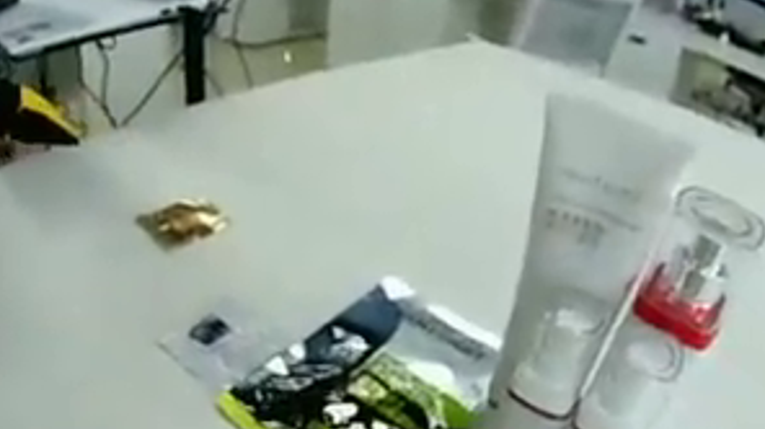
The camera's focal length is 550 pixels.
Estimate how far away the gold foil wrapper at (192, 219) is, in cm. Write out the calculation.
Physical size: about 6.2 cm
Edge pixels: (148, 232), (218, 212)
Apparent size = sqrt((218 - 148)^2 + (232 - 212)^2) = 73 px
Depth = focal length * physical size / apparent size = 550 * 6.2 / 73 = 46.7 cm
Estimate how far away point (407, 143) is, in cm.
61.6
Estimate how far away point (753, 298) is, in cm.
40.7
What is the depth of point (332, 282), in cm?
39.0
